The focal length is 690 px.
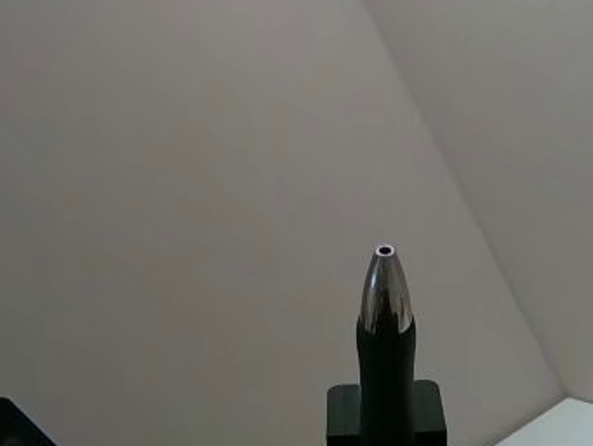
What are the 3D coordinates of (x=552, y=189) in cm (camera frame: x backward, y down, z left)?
(-67.4, -3.4, -26.0)

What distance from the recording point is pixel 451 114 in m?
0.78

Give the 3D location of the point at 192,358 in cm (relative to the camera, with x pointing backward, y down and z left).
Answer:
(-76.3, 14.6, 11.1)

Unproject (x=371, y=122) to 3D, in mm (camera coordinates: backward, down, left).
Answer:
(-813, -120, -90)

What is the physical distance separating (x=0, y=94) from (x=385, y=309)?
0.68m

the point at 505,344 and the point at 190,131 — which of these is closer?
the point at 190,131

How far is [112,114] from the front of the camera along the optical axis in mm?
746

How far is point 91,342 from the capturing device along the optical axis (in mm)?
740

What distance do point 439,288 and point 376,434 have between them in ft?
2.32

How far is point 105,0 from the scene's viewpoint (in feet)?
2.45

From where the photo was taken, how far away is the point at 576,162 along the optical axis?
2.033 ft

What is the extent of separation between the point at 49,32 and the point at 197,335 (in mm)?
355

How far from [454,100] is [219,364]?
0.40 m

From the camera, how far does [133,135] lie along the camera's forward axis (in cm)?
75.1

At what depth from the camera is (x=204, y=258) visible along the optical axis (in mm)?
767

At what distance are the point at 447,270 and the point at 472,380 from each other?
14.1 cm

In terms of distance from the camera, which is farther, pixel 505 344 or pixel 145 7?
pixel 505 344

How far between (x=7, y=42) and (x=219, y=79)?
0.710 feet

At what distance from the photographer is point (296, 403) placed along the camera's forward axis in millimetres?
789

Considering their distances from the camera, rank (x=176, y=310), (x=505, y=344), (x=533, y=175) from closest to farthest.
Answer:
(x=533, y=175) < (x=176, y=310) < (x=505, y=344)

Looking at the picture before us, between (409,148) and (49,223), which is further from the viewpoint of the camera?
(409,148)

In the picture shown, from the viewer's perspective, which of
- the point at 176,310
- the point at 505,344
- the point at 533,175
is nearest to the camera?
the point at 533,175

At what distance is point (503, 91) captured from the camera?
66.7 cm
